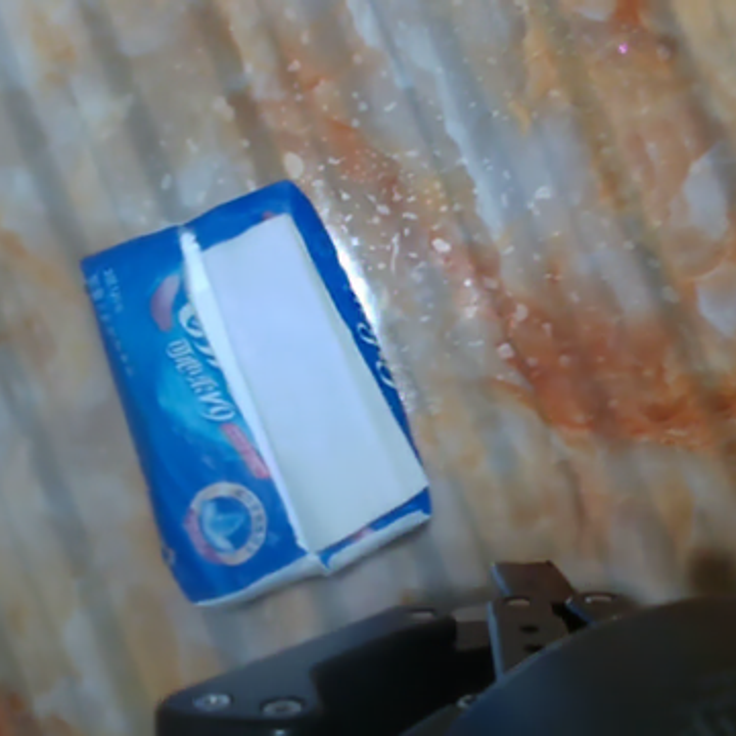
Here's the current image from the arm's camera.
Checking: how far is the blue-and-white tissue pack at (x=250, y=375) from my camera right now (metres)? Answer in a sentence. In this image, the depth of the blue-and-white tissue pack at (x=250, y=375) is roughly 0.334 m.
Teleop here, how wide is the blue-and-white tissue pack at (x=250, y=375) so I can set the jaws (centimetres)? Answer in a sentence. Edge to edge, the blue-and-white tissue pack at (x=250, y=375) spans 9.8 cm.
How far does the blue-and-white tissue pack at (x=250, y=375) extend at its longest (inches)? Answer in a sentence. The longest visible dimension of the blue-and-white tissue pack at (x=250, y=375) is 5.5 in.
